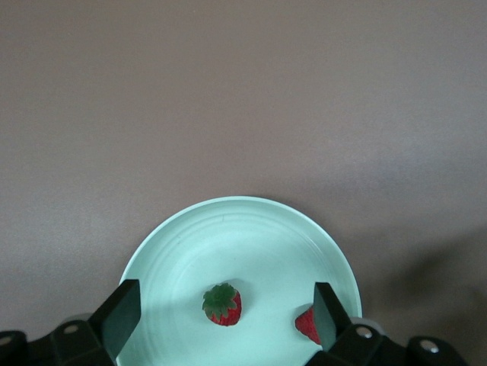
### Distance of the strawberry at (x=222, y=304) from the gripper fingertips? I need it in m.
0.073 meters

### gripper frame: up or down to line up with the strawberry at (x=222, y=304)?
down

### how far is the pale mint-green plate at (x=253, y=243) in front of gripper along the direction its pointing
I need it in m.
0.095 meters

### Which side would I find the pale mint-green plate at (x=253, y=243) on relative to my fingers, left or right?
right

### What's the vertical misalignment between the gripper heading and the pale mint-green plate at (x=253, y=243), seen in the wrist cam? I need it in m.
up by 0.004 meters

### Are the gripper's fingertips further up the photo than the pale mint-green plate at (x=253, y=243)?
no

